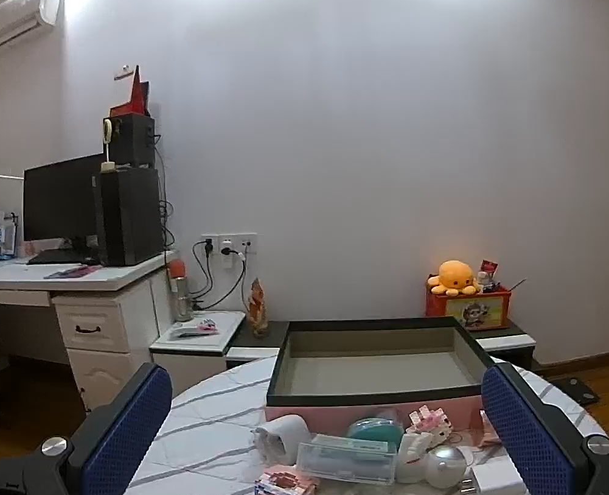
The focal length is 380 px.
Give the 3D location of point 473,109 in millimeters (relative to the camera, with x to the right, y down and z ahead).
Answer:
(732, -610, 1443)

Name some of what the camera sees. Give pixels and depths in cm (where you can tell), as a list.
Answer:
- silver ball (444, 464): 27.9 cm
- white charger (496, 480): 25.9 cm
- monitor (61, 209): 145.5 cm
- clear plastic case (347, 458)
- pink block ring (285, 489)

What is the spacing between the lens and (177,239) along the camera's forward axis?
1.61 meters

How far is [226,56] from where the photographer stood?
1473 mm

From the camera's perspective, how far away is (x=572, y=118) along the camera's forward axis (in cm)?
140.1

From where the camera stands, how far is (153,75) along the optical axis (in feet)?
4.94

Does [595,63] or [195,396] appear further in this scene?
[595,63]

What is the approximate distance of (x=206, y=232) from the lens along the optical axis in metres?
1.60

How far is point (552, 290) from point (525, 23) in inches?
52.32

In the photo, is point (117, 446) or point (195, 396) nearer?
point (117, 446)

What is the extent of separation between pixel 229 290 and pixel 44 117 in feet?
4.58

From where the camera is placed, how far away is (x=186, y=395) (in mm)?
479

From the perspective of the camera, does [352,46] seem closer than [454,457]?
No

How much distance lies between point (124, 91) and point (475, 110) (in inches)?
57.97

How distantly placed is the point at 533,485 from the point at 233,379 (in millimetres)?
514

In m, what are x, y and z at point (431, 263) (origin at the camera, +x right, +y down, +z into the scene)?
(0.548, 0.067, 1.563)

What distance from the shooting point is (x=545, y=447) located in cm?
6.2

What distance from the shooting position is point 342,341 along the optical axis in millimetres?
600
